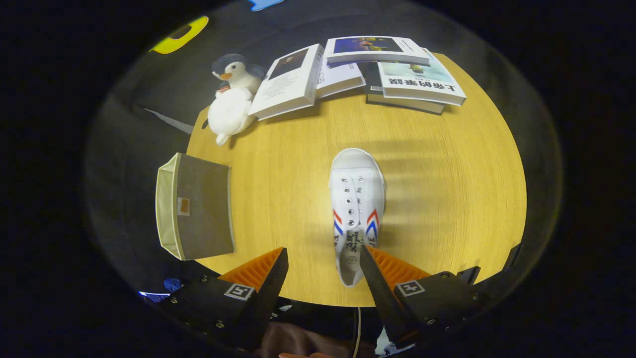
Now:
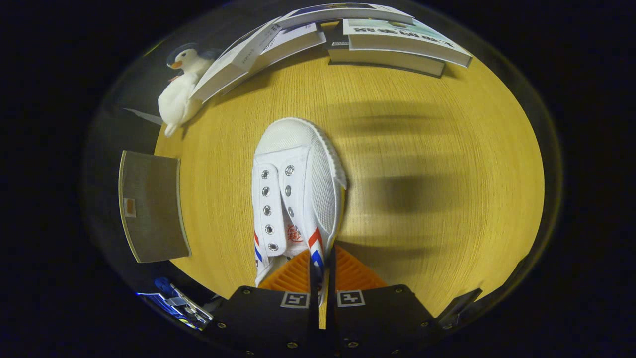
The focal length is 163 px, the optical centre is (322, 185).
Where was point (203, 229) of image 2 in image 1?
[260, 226]
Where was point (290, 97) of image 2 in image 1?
[342, 129]
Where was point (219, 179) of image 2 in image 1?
[283, 184]
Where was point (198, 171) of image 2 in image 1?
[255, 178]
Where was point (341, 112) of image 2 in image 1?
[378, 143]
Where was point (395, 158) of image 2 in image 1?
[410, 172]
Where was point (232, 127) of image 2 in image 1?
[292, 145]
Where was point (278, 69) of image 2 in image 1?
[326, 101]
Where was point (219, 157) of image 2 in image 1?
[282, 168]
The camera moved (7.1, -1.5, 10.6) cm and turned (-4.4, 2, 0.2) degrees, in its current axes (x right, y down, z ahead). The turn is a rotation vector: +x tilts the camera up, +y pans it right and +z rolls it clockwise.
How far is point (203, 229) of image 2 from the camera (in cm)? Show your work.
Same point in image 1: (260, 226)
Lens distortion: too large to triangulate
Depth ~ 23.7 cm
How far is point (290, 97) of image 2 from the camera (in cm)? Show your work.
Same point in image 1: (342, 129)
Lens distortion: too large to triangulate
Depth ~ 18.8 cm
